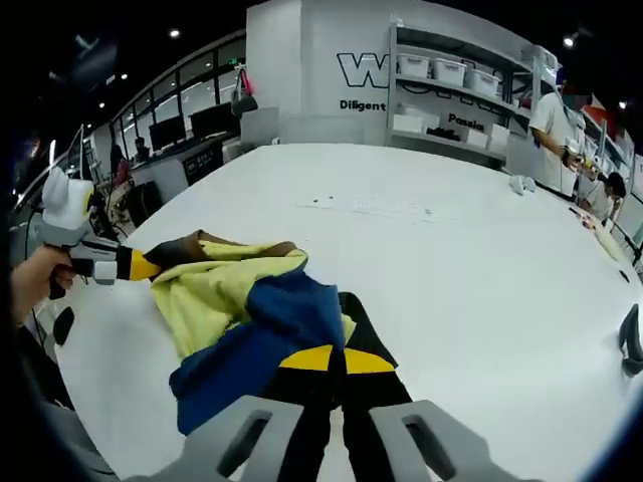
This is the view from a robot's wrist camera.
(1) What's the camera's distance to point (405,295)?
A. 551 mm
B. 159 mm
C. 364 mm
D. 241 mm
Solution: D.
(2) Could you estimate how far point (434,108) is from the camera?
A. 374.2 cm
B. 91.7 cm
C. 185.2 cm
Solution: C.
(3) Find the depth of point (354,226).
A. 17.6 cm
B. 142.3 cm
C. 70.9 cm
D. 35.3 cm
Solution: D.
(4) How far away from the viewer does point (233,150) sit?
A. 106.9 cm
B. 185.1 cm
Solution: B.
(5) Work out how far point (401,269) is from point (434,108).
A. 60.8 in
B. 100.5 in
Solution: B.
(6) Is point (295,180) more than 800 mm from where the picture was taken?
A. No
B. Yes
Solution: A.
